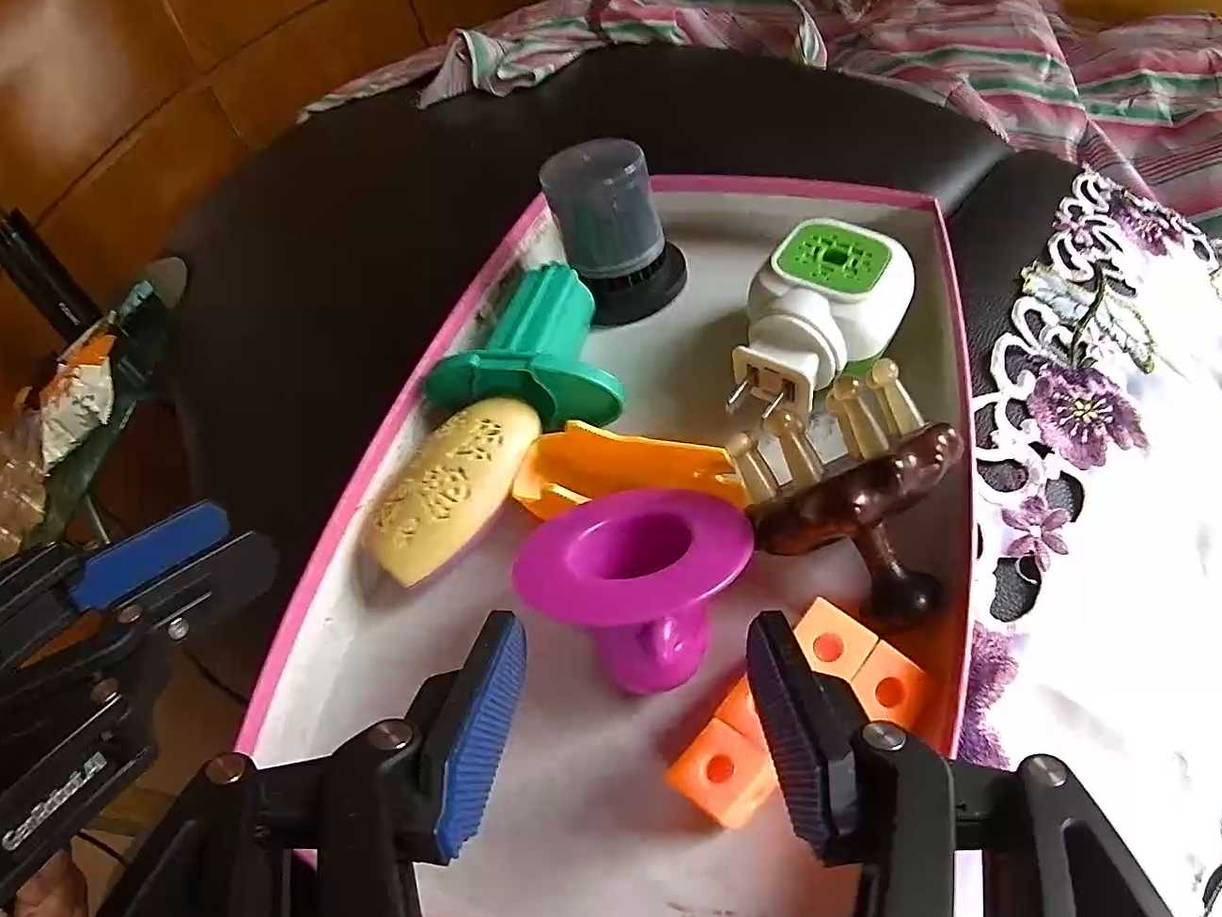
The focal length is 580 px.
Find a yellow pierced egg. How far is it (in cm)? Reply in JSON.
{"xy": [451, 498], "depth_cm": 17.6}
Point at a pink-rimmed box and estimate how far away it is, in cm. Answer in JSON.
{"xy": [354, 495], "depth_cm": 18.4}
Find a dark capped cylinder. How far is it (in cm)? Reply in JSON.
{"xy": [604, 216], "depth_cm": 20.5}
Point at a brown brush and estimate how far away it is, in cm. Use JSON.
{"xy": [862, 498], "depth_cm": 11.9}
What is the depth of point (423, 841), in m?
0.062
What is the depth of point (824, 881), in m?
0.118
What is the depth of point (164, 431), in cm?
30.1
